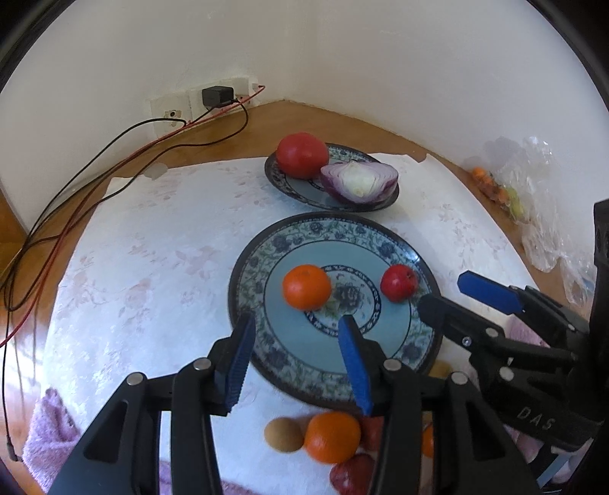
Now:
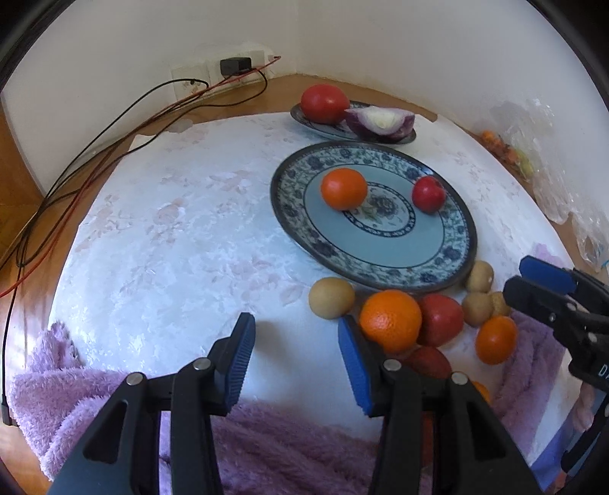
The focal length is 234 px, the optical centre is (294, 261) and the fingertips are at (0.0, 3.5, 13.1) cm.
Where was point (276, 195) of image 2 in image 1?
[234, 295]
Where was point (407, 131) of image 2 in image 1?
[387, 196]
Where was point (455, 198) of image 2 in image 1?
[429, 280]
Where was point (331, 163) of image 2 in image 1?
[299, 241]
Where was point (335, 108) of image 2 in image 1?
[312, 164]
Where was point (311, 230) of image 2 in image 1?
[266, 335]
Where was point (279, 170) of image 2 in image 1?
[240, 260]
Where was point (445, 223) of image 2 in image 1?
[413, 312]
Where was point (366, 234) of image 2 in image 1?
[324, 336]
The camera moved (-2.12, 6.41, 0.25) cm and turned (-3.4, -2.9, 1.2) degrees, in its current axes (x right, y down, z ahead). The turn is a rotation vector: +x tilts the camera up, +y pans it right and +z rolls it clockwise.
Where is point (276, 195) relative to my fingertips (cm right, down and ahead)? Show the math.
In image 1: (234, 295)
Lens distortion: small
With the camera's turn undone = (234, 295) rotated by (3.4, 2.9, -1.2) degrees = (247, 282)
Shift in y = 282 - 195 = 87 px
Pixels from centre = 282 - 261 = 21 px
Depth = (focal length * move down - pixels from centre * move ahead) / shift = (234 * 6.41 - 21 * 0.25) / 87 = (1499.94 - 5.25) / 87 = 1494.69 / 87 = 17.2 cm
Right of the camera ~ -1.4 cm
Down from the camera ~ -5.0 cm
Offset = (right, down, depth) - fingertips = (-1.4, -5.0, 17.2) - (0.0, 3.5, 13.1) = (-1.4, -8.5, 4.1) cm
Between the fingers? no
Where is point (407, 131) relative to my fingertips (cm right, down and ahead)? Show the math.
In image 1: (387, 196)
Lens distortion: too large to triangulate
Estimated depth ~ 21.2 cm
Right of the camera ~ 12.8 cm
Down from the camera ~ -14.7 cm
Offset = (right, down, depth) - fingertips = (12.8, -14.7, 21.2) - (0.0, 3.5, 13.1) = (12.8, -18.2, 8.1) cm
Between the fingers? no
